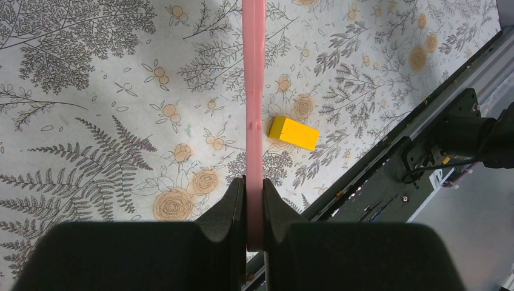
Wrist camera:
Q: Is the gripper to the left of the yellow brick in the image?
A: yes
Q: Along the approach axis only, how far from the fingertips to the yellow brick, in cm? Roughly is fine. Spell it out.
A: twelve centimetres
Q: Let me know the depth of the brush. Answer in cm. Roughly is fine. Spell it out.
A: twelve centimetres
